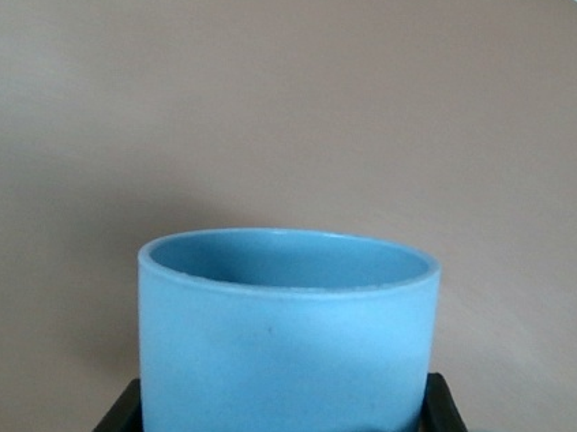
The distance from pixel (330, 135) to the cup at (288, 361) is 24.0 cm.
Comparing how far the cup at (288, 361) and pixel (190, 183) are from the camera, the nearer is the cup at (288, 361).
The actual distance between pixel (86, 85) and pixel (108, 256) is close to 11.0 cm.
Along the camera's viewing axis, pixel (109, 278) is 32.9 cm out.
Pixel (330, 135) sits 33.5 cm from the camera.
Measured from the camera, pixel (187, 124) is 33.7 cm away.
